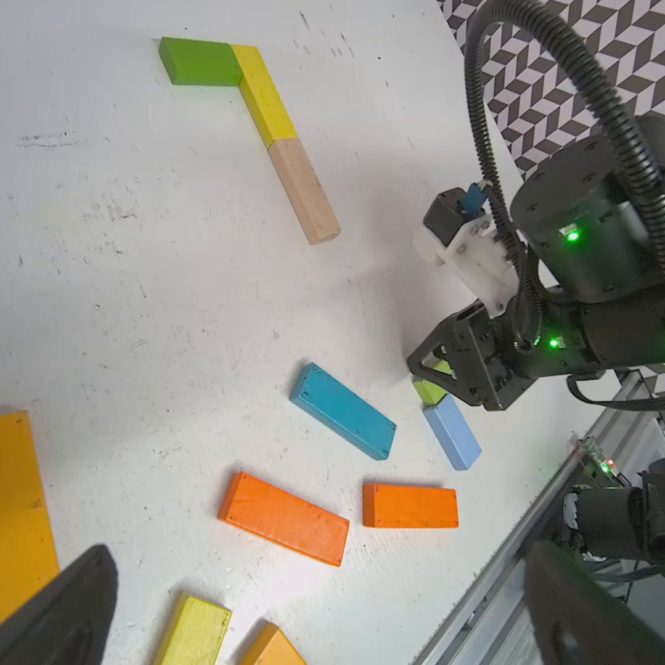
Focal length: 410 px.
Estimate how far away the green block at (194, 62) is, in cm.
35.2
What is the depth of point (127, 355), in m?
0.26
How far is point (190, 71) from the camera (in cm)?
33.7
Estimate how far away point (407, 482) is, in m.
0.35
